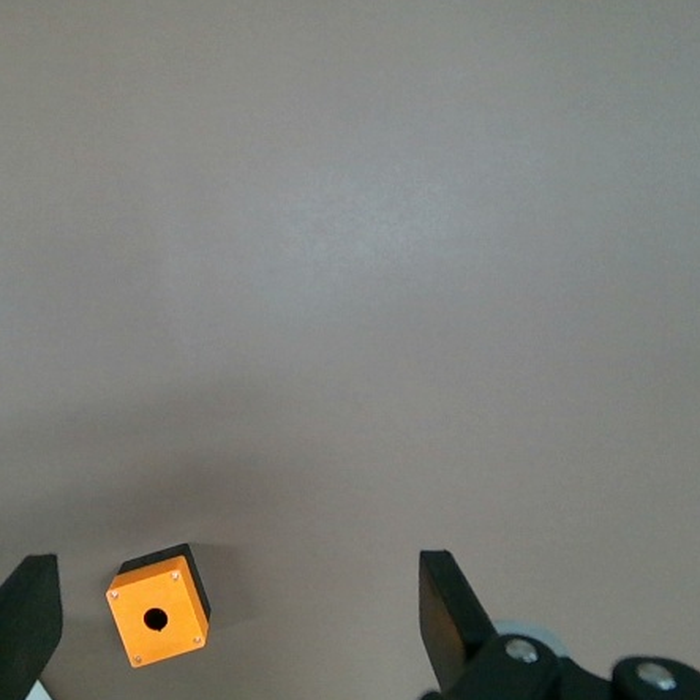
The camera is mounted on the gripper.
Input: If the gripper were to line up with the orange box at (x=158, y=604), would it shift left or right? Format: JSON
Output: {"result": "left"}
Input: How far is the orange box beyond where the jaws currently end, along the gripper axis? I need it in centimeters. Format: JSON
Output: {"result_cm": 37.2}
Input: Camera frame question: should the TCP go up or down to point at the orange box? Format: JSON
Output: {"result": "down"}
